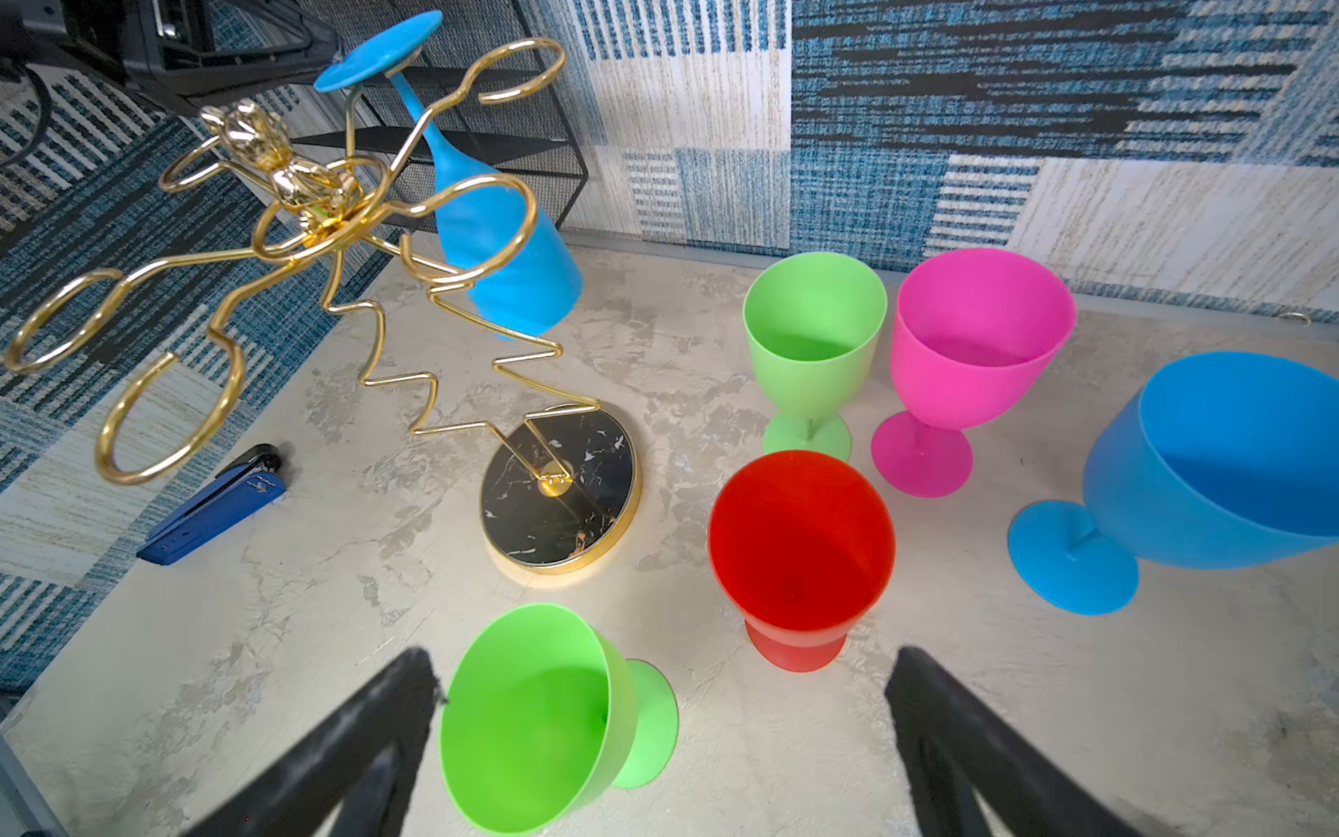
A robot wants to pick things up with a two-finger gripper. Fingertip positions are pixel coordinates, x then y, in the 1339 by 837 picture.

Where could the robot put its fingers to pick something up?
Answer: [[704, 552], [880, 626]]

